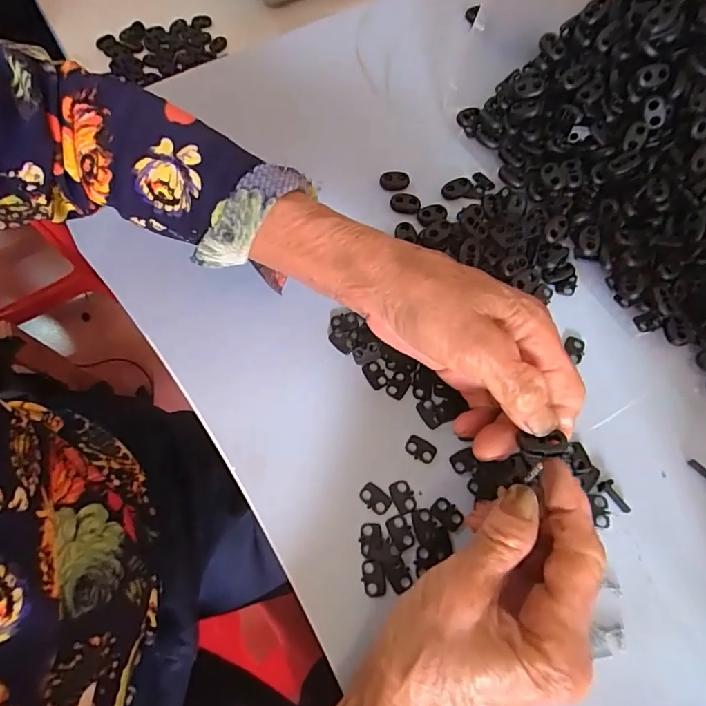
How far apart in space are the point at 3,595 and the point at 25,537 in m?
0.03

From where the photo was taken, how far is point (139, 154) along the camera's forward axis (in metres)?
0.24

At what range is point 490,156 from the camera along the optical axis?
363 mm

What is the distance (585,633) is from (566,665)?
14 millimetres

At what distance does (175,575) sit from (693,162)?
0.48 metres

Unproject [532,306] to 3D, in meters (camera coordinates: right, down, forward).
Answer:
(0.084, -0.023, 0.227)

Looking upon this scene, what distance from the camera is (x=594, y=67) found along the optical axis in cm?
33.6

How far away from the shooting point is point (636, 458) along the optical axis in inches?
11.80

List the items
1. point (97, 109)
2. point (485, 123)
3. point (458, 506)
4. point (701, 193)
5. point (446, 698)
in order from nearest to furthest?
point (446, 698)
point (97, 109)
point (458, 506)
point (701, 193)
point (485, 123)

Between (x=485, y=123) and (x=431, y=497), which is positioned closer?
(x=431, y=497)

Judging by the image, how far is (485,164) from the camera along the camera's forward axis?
0.36 metres

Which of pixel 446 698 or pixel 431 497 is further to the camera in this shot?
pixel 431 497

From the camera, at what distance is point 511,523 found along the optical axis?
22.0 centimetres

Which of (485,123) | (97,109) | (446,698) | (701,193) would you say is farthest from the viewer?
(485,123)

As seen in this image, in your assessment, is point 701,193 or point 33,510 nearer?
point 33,510

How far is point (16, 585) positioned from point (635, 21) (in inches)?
19.83

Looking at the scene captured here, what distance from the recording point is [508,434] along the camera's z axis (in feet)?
0.80

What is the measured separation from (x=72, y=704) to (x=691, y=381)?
1.353ft

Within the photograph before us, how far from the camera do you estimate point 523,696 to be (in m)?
0.20

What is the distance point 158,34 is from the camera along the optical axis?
50.5cm

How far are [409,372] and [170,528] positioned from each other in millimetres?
260

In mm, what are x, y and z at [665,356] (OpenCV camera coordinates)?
(198, 1, 314)

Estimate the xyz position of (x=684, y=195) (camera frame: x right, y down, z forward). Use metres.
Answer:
(0.220, -0.105, 0.323)
